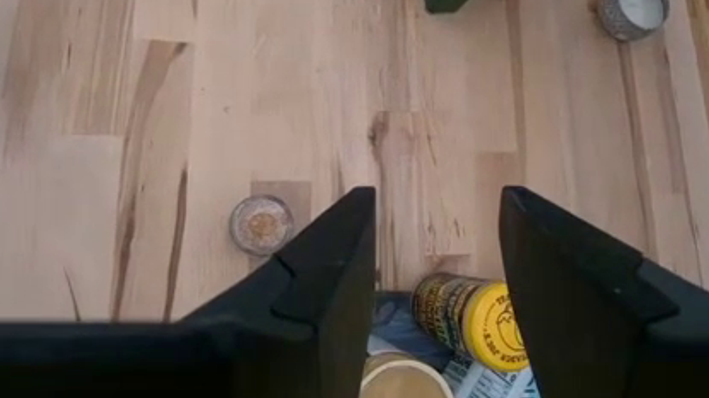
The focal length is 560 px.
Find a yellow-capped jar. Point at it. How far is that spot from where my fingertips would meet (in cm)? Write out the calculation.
Where the fingertips would meet: at (442, 217), depth: about 10.9 cm
Yellow-capped jar: at (463, 311), depth: about 32.1 cm
Ahead = object depth - fingertip depth = 32.1 - 10.9 = 21.2 cm
Right of the fingertips: about 3.3 cm
Down from the fingertips: about 9.1 cm
Total distance = sqrt(ahead^2 + right^2 + down^2) = sqrt(21.2^2 + 3.3^2 + 9.1^2) = 23.3 cm
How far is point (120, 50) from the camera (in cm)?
39.8
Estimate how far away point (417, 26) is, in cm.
47.2
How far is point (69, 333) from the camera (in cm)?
3.5
